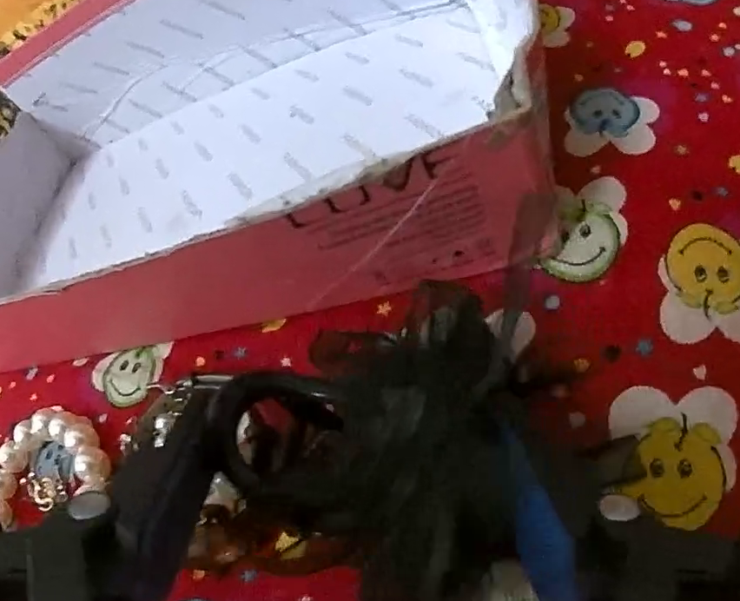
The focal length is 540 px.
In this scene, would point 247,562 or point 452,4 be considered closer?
point 247,562

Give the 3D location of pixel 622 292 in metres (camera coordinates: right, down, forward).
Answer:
(0.069, -0.001, 0.134)

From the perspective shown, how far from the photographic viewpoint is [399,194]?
12.3cm

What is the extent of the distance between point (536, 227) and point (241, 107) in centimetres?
17.9

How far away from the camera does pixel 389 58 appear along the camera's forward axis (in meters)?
0.230

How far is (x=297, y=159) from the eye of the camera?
21.2 cm

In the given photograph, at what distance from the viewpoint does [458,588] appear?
0.319 ft

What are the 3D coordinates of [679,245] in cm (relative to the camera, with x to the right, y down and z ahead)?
(8.8, -1.4, 13.3)

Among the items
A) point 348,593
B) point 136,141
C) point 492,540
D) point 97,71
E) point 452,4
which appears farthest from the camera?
point 136,141

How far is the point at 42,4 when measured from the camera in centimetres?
26.0

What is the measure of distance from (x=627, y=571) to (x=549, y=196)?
9.8 cm

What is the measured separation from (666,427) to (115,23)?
0.298 metres

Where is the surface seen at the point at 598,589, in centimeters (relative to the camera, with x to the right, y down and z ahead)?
(3.3, 4.2, 6.5)

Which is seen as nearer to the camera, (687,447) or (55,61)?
(687,447)

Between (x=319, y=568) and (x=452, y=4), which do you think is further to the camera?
(x=452, y=4)

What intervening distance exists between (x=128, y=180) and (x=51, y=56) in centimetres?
9.3

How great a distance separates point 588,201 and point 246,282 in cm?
10.6

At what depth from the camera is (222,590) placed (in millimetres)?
129

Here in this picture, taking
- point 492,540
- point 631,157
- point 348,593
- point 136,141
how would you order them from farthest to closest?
point 136,141, point 631,157, point 348,593, point 492,540

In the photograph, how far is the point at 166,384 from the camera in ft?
0.573

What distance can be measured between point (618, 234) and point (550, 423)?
0.193ft

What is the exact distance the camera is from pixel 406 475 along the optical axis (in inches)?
4.02

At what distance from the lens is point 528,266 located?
0.487 ft
